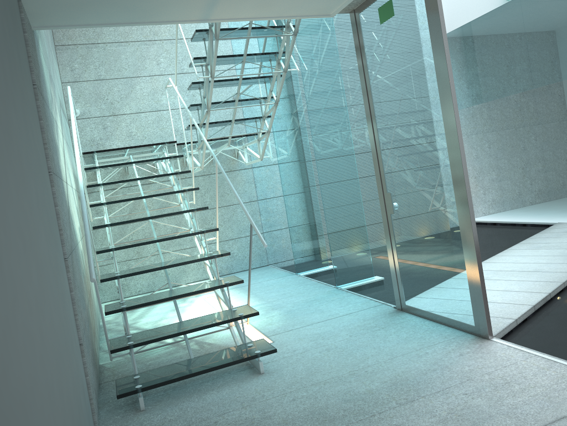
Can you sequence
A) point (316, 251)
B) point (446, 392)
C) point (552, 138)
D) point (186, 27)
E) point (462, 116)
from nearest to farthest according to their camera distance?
1. point (446, 392)
2. point (316, 251)
3. point (186, 27)
4. point (462, 116)
5. point (552, 138)

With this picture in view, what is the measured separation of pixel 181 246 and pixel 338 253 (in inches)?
88.6

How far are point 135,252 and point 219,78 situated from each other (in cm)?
226

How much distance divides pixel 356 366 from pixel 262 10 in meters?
2.06

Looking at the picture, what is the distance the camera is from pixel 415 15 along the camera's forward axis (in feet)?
8.89

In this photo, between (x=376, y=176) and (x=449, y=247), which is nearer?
(x=449, y=247)

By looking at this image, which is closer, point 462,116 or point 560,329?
point 560,329

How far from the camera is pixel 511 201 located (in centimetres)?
742

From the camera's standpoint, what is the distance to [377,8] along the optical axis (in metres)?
3.02

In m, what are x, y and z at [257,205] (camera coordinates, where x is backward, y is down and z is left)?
(-6.01, 0.12, 0.32)

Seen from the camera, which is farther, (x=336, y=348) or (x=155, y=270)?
(x=155, y=270)

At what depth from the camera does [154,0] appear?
2.49 meters

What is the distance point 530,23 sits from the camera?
559 cm

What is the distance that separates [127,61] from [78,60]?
51cm

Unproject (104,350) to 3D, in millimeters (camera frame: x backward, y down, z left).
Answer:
(-3545, 1117, 1294)

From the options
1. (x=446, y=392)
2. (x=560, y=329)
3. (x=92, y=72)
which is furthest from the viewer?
(x=92, y=72)

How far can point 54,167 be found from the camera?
96.0 inches

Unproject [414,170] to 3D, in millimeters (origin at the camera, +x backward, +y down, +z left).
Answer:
(-2944, -155, -786)

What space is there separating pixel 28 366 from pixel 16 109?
87 cm

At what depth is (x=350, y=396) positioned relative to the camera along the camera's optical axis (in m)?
2.19

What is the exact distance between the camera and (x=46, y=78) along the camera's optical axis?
300cm

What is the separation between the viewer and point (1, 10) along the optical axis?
63.6 inches

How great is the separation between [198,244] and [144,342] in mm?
1286
